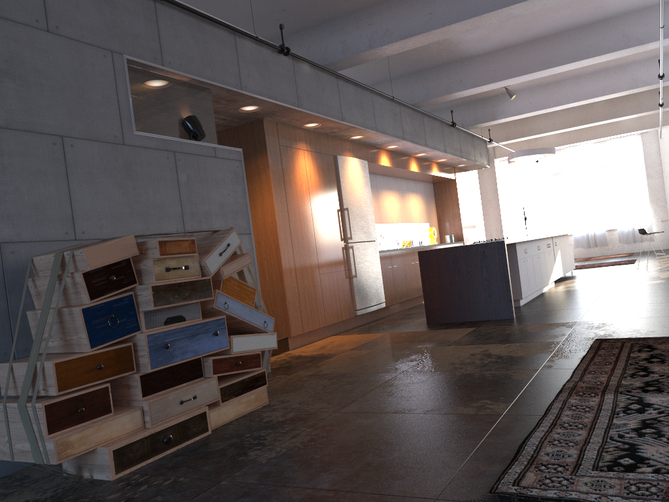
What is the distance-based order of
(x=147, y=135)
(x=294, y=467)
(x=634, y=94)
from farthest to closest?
(x=634, y=94) > (x=147, y=135) > (x=294, y=467)

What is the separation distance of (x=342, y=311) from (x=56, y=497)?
519 centimetres

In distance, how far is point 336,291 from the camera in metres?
7.75

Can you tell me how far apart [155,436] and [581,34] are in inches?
324

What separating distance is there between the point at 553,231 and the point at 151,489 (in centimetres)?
1903

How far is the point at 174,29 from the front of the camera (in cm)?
488

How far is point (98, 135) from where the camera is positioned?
4100 mm

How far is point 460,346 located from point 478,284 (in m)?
1.77

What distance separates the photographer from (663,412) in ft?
9.42

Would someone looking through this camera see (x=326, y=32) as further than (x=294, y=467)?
Yes

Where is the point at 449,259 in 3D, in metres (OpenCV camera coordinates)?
(1.15, -0.05, 7.36)

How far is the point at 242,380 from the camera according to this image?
13.2 ft

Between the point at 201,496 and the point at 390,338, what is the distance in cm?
421

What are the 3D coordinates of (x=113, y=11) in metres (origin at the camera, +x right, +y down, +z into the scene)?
(-1.84, -1.89, 4.33)

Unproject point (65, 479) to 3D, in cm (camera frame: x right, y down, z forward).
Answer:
(-157, 115, 309)

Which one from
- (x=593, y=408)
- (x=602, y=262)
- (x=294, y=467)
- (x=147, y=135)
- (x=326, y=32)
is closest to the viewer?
(x=294, y=467)

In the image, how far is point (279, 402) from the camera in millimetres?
4209

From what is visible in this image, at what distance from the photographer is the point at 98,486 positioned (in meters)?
2.91

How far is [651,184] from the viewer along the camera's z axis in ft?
60.5

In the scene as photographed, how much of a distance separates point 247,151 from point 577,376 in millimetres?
4580

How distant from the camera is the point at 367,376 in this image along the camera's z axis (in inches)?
186

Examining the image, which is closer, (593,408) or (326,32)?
(593,408)

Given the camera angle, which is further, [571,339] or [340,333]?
[340,333]
